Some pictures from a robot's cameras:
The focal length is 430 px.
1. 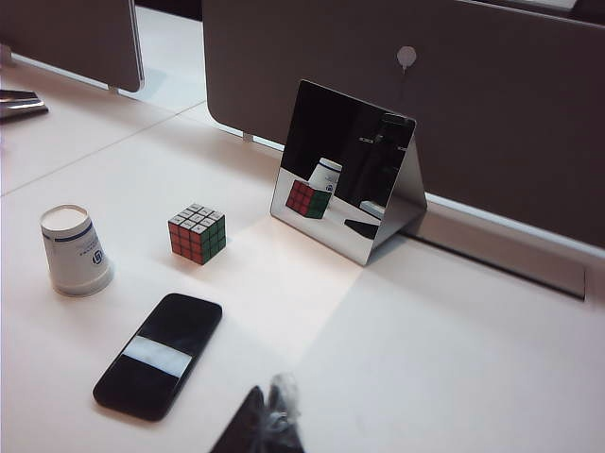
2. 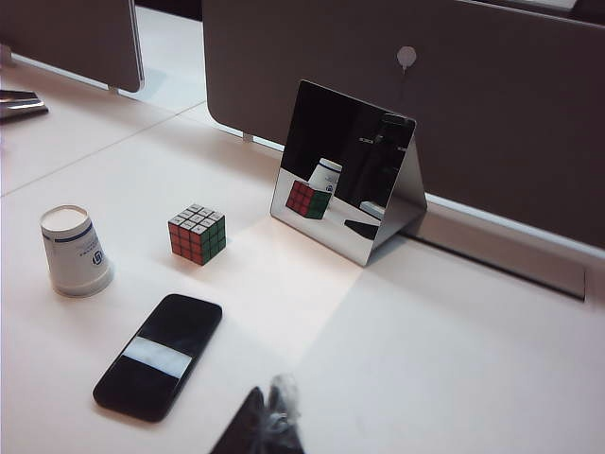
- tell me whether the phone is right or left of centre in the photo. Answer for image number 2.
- Left
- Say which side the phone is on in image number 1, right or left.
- Left
